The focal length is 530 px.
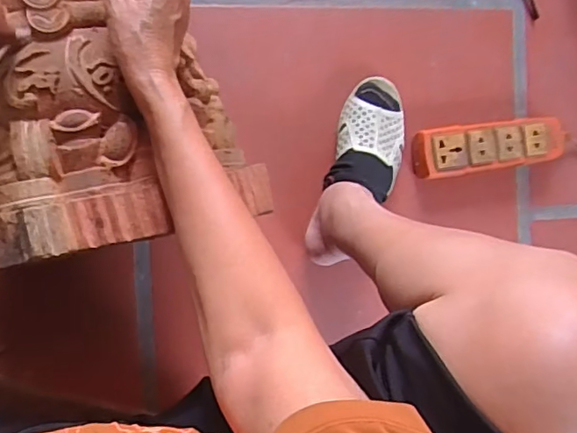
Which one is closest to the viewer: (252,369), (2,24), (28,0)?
(252,369)

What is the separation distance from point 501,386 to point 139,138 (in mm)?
330

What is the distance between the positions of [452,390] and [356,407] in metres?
0.048

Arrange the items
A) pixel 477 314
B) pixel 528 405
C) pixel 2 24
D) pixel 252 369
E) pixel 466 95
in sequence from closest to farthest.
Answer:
1. pixel 528 405
2. pixel 477 314
3. pixel 252 369
4. pixel 2 24
5. pixel 466 95

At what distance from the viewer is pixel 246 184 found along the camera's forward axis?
0.449 m

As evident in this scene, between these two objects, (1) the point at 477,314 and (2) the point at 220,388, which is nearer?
(1) the point at 477,314

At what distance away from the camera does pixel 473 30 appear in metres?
0.766

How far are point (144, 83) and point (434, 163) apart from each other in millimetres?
415

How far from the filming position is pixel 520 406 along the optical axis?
24.2 centimetres

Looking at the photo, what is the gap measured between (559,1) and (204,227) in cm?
69.8

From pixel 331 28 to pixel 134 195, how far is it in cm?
37.4

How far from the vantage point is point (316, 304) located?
26.50 inches

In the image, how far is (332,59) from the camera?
0.679 metres

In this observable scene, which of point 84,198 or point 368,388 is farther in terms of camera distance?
point 84,198

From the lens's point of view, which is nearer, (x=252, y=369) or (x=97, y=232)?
(x=252, y=369)

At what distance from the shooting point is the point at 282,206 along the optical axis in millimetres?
699

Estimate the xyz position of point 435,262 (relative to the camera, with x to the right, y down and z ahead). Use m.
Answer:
(0.094, 0.031, 0.355)

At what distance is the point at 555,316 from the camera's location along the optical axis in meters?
0.256

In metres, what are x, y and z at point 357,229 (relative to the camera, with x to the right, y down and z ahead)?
(0.066, 0.014, 0.536)

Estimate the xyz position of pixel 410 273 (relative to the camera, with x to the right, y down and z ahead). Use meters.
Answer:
(0.082, 0.040, 0.370)

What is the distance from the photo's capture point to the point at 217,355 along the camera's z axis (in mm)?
340

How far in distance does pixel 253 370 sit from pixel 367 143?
40.2 centimetres

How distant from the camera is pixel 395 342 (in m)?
0.313
